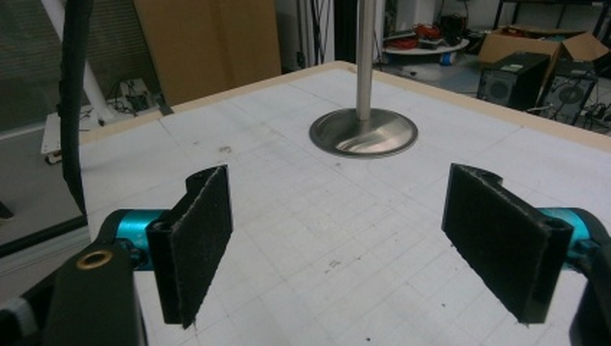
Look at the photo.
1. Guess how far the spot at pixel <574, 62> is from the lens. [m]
1.53 meters
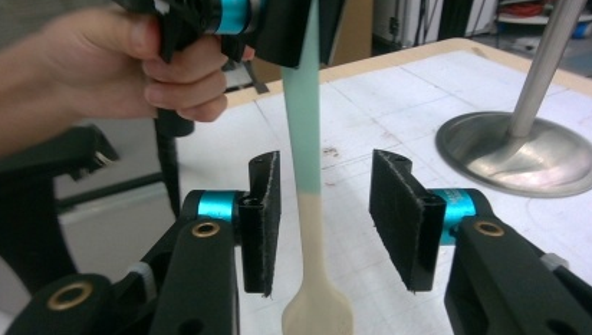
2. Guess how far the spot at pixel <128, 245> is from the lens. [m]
1.13 meters
